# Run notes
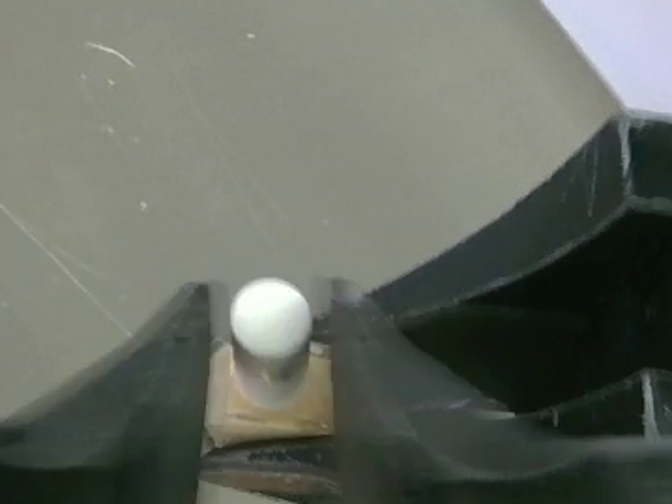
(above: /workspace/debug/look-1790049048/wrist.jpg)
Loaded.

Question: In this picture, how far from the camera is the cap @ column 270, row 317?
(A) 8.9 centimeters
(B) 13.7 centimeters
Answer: (B)

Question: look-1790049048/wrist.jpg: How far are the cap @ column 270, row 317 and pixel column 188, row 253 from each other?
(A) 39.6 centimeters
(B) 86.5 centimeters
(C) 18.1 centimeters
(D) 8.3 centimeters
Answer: (A)

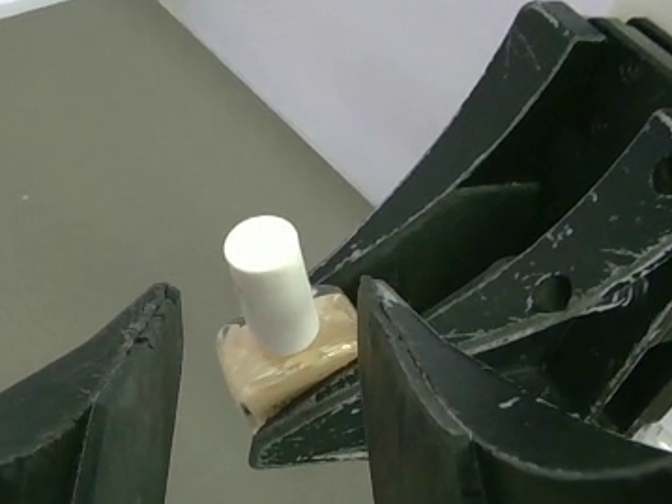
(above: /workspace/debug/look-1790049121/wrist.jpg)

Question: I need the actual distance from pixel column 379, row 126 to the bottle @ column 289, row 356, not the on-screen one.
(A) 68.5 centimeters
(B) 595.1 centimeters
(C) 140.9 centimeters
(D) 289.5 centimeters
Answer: (A)

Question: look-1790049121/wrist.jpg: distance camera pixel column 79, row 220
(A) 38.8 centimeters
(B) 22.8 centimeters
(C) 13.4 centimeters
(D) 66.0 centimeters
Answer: (D)

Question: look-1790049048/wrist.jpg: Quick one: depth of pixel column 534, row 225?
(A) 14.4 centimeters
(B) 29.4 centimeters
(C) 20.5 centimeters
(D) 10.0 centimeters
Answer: (A)

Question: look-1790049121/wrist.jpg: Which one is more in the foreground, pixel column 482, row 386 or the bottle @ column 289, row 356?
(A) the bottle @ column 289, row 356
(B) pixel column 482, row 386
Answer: (B)

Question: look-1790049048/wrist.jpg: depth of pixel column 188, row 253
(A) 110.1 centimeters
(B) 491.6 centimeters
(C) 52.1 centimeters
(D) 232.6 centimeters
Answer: (C)

